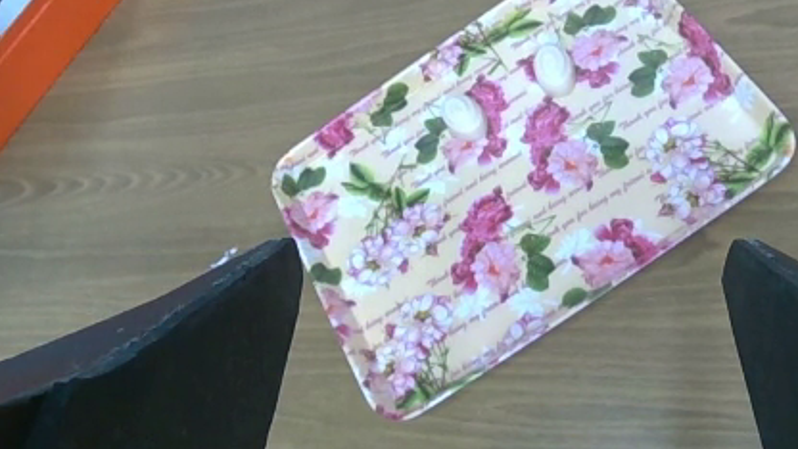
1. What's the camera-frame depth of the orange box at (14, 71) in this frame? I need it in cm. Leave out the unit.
62.8
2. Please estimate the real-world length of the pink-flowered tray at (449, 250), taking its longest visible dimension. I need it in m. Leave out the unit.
0.296
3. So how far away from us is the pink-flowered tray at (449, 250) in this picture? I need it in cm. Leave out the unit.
47.8
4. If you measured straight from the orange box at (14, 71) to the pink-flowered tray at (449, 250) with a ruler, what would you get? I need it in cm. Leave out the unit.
43.2
